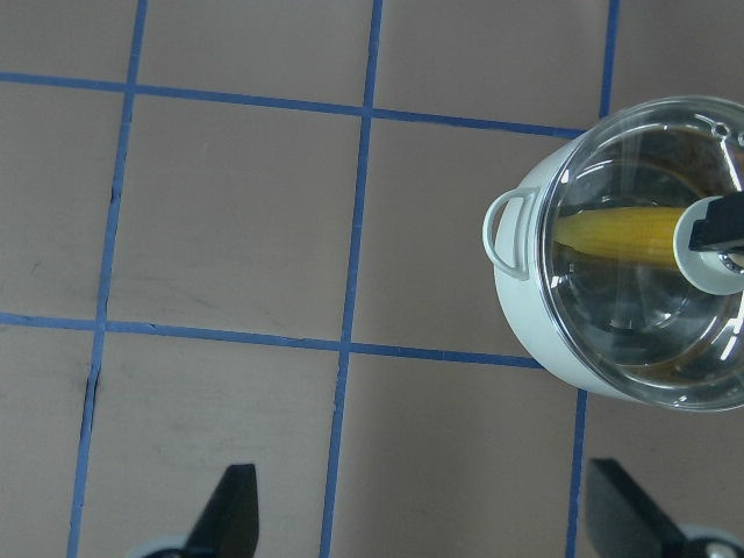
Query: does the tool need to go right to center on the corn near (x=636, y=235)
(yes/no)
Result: yes
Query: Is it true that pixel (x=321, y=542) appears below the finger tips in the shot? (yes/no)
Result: yes
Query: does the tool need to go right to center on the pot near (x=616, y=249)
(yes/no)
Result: yes
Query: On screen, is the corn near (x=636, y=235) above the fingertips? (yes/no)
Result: yes
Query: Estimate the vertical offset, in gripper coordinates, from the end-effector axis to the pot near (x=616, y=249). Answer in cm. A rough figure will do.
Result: up by 5 cm
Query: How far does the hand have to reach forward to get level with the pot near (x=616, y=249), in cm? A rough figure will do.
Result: 31 cm
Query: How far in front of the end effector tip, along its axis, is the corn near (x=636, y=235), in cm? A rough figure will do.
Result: 31 cm
